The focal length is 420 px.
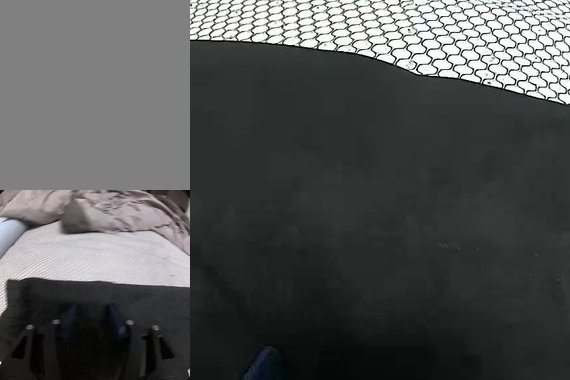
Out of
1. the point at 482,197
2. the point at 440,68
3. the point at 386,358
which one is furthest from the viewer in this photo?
the point at 440,68

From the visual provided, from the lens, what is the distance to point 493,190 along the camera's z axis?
142mm

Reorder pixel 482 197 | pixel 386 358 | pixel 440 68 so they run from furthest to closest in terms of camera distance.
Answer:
pixel 440 68
pixel 482 197
pixel 386 358

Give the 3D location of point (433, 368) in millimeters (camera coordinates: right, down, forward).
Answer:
(14, 48, 106)

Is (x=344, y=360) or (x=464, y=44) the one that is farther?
(x=464, y=44)

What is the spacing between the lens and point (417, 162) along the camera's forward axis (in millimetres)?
149

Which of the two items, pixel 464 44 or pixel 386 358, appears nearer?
pixel 386 358

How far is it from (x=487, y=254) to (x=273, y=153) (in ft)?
0.28

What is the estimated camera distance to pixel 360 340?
4.41 inches

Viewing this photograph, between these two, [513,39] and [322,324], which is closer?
[322,324]

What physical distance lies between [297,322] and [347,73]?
11.0 cm

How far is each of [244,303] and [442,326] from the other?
60 mm

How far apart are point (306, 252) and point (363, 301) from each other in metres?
0.02

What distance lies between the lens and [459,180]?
0.475 ft

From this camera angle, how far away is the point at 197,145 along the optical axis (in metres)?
0.16

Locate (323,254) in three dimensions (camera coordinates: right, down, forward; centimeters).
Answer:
(-1.8, 2.0, 12.8)

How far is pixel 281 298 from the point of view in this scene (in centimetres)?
12.0

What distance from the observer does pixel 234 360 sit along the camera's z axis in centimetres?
10.9

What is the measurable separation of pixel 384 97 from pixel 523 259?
87mm

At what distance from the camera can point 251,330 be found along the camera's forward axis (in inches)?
4.53

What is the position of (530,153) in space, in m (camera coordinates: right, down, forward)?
(0.057, -0.015, 0.152)

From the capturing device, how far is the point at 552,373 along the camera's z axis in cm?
10.2

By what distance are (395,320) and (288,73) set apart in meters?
0.12
